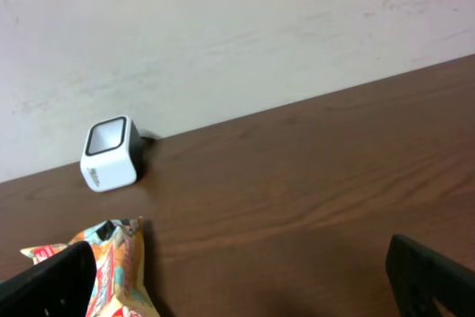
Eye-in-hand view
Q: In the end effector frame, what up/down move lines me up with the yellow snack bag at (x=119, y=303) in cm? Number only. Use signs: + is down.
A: +12.4
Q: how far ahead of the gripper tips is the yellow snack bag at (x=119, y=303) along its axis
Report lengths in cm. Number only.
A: 8.5
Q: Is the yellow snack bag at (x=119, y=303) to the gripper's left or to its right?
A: left
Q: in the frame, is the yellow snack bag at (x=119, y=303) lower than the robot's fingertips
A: yes
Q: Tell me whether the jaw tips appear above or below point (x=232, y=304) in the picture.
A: above
